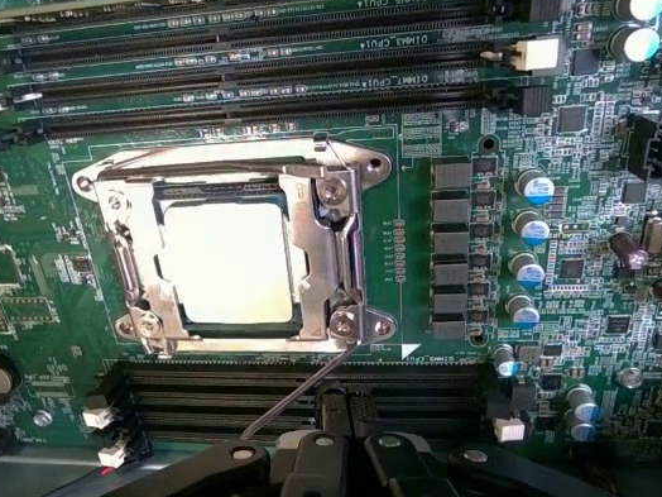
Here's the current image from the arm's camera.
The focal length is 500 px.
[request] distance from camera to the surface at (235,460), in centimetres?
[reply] about 9 centimetres
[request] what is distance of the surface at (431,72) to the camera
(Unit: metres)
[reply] about 0.14 metres
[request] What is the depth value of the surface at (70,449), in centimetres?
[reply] about 21 centimetres
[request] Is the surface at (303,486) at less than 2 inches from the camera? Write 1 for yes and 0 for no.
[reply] 0
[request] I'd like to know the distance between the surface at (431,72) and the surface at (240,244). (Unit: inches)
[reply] about 3 inches
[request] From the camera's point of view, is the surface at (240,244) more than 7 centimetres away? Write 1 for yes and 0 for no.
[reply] 1
